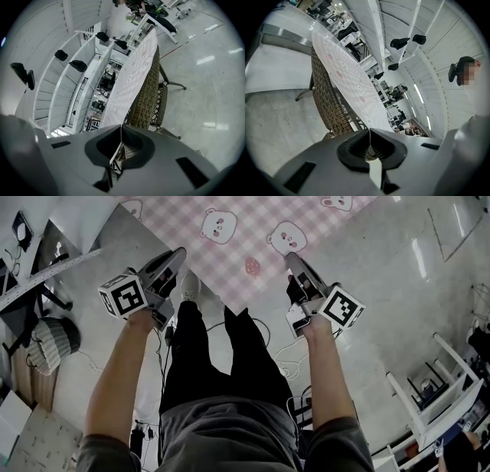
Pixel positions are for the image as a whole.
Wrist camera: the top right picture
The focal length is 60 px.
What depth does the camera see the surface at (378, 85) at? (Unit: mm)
about 1523 millimetres
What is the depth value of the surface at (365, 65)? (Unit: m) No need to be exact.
about 1.46 metres
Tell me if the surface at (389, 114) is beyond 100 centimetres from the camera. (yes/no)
yes
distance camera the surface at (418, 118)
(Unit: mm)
about 3743 millimetres
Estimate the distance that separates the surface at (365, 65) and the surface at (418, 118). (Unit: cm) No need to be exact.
about 539 centimetres
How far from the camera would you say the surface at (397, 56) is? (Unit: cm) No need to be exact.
about 98 centimetres
